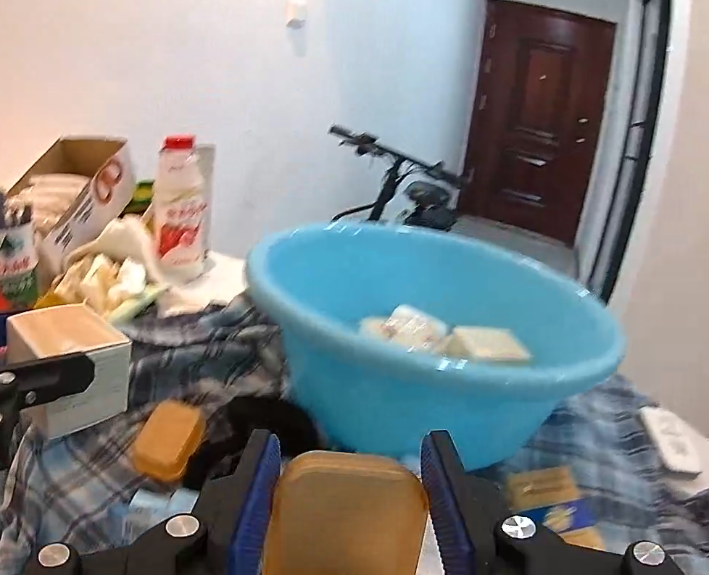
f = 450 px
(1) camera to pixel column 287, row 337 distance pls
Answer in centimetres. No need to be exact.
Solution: 30 cm.
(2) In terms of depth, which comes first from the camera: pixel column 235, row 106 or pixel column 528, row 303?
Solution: Pixel column 528, row 303.
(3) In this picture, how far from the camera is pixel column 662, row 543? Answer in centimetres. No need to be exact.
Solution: 23 cm.
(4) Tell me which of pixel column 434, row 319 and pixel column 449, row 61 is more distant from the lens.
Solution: Pixel column 449, row 61.
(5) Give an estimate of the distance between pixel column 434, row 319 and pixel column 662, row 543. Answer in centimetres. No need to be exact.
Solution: 31 cm.
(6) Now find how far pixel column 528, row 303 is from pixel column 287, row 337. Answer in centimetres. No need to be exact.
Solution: 25 cm.
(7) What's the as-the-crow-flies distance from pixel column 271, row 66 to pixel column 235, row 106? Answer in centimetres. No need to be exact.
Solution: 20 cm.
